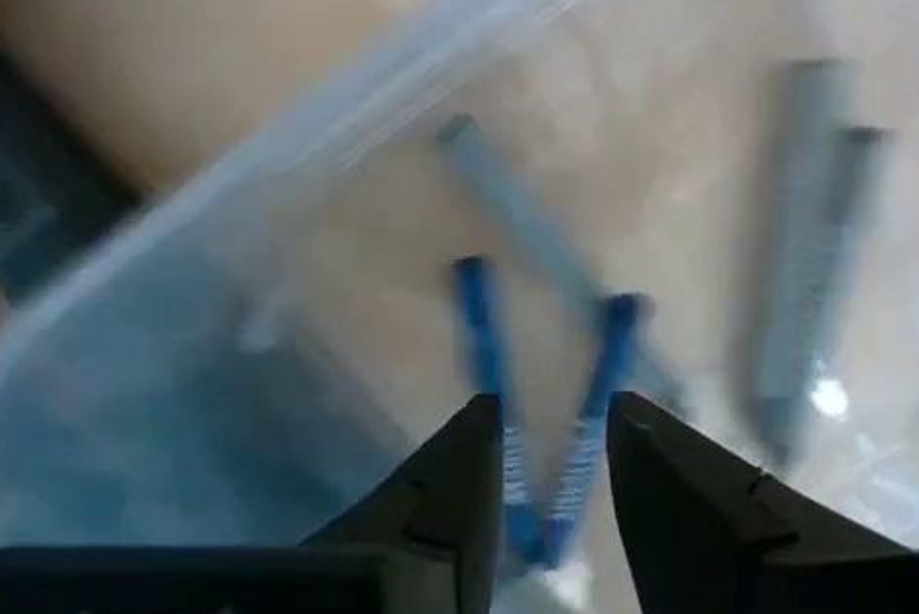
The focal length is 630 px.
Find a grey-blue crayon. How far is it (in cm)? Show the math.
Location: (832, 231)
Edge pixels: (767, 439), (858, 129)
Size in pixels = √((858 - 767)² + (439 - 129)²) = 323 px
Physical size ≈ 8.0 cm
Distance = focal length × physical size / size in pixels = 630 × 8.0 / 323 = 15.6 cm
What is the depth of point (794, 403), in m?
0.163
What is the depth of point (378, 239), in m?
0.133
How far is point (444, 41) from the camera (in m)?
0.119
